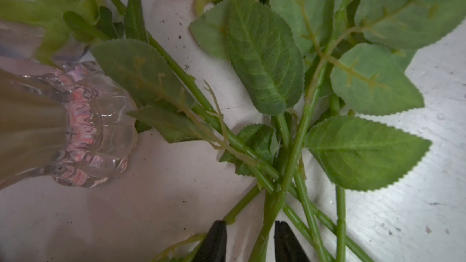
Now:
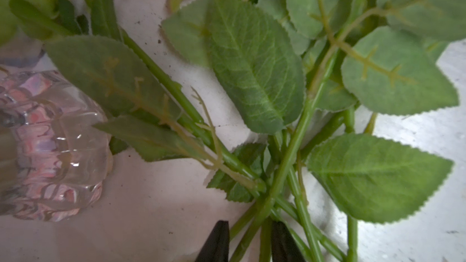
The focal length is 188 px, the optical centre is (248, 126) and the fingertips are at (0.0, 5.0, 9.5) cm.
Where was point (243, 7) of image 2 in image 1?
[256, 7]
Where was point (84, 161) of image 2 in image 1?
[114, 136]
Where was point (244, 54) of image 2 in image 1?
[255, 46]
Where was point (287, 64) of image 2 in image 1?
[289, 55]
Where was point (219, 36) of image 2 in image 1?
[235, 30]
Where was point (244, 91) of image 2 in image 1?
[254, 77]
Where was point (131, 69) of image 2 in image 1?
[155, 66]
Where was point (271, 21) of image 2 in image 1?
[277, 18]
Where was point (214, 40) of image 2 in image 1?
[231, 34]
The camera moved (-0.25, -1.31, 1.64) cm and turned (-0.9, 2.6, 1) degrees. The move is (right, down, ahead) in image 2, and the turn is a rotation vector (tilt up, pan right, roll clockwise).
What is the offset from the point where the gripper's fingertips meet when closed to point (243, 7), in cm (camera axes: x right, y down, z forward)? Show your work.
Same point in image 1: (256, 7)
Lens distortion: small
Without the rotation = (256, 7) rotated by (0.9, -2.6, -1) degrees = (245, 3)
Shift in y = 3 - 7 = -4 px, too small to triangulate
Depth by eye: about 7.6 cm
Right of the camera: about -0.2 cm
Down from the camera: about -4.5 cm
From the fingertips = (right, down, depth) - fingertips = (-0.2, -4.5, 7.6) - (0.0, 5.0, 9.5) = (-0.2, -9.5, -1.9) cm
Between the fingers? no
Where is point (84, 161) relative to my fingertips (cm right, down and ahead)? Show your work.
Same point in image 1: (114, 136)
Lens distortion: small
Without the rotation = (114, 136) rotated by (0.9, -2.6, -1) degrees = (101, 136)
Shift in y = 136 - 161 = -25 px
Pixels from centre = 136 - 126 = 10 px
Depth = (focal length * move down - pixels from centre * move ahead) / shift = (188 * (-1.31) - 10 * 1.64) / (-25) = (-246.28 - 16.4) / (-25) = -262.68 / (-25) = 10.5 cm
Right of the camera = (x - centre x) * depth / focal length = (84 - 248) * 10.5 / 188 = -9.2 cm
Down from the camera = (y - centre y) * depth / focal length = (161 - 126) * 10.5 / 188 = 2.0 cm
From the fingertips = (right, down, depth) - fingertips = (-9.2, 2.0, 10.5) - (0.0, 5.0, 9.5) = (-9.2, -3.0, 1.0) cm
Between the fingers? no
